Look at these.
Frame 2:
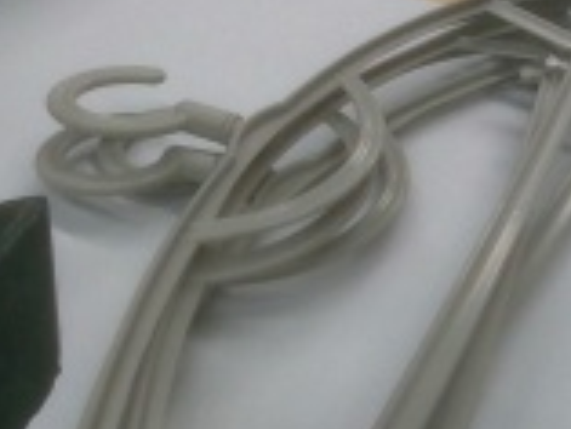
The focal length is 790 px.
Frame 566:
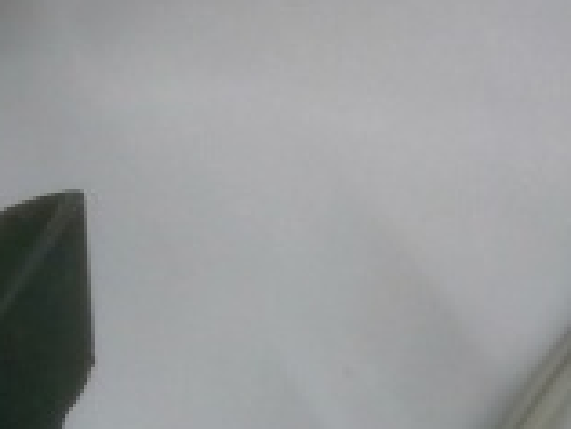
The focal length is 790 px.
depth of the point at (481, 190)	23.2 centimeters
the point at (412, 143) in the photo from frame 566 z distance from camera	24.4 centimeters
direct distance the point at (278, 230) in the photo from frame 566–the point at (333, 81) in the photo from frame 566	6.0 centimeters
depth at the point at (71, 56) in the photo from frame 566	28.6 centimeters
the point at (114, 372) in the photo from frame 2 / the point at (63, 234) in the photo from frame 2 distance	8.4 centimeters
